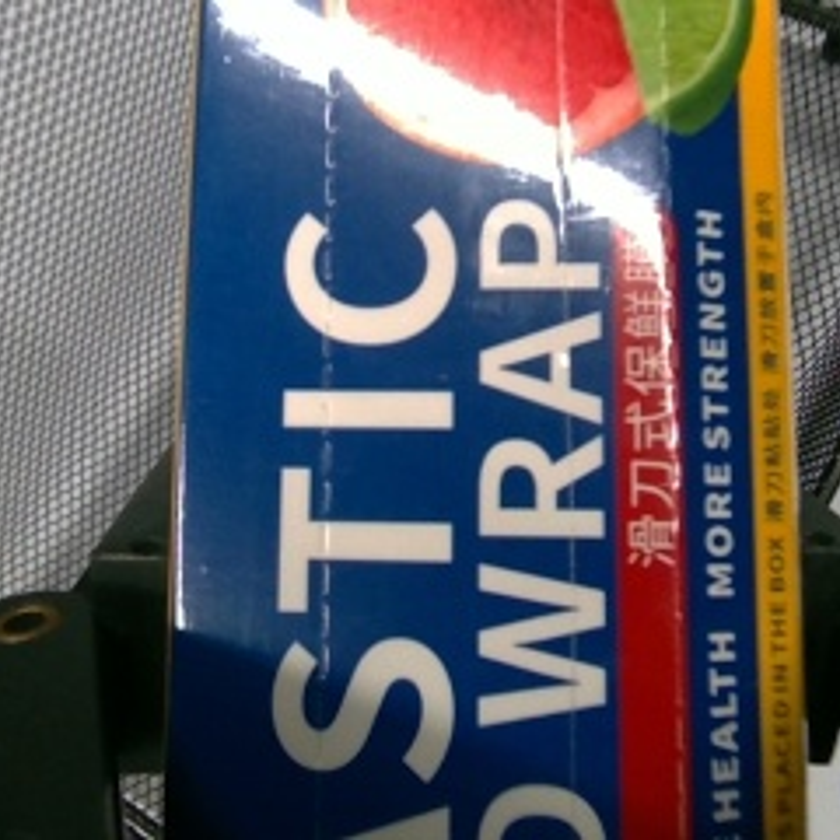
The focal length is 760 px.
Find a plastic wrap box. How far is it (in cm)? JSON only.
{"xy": [467, 460], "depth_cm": 7.1}
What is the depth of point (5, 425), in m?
0.246
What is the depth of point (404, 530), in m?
0.070
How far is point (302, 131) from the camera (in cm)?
7.4
